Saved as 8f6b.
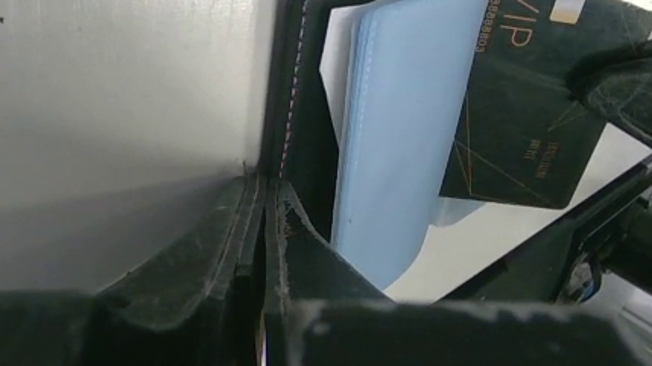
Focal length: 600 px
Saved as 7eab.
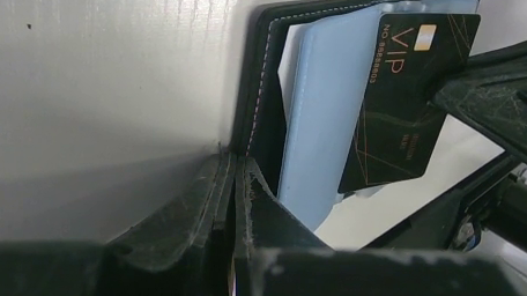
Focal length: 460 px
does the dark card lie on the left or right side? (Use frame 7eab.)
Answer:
right
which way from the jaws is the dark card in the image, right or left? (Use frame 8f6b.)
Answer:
right
